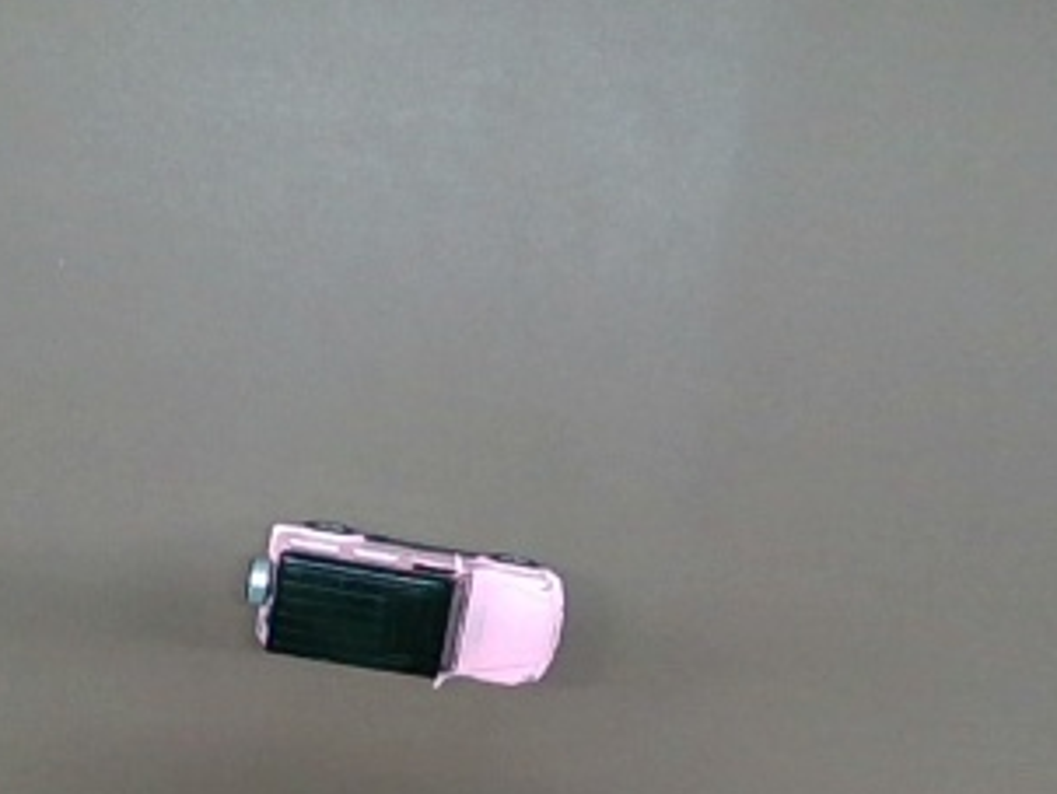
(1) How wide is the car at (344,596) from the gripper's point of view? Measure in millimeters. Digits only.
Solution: 51
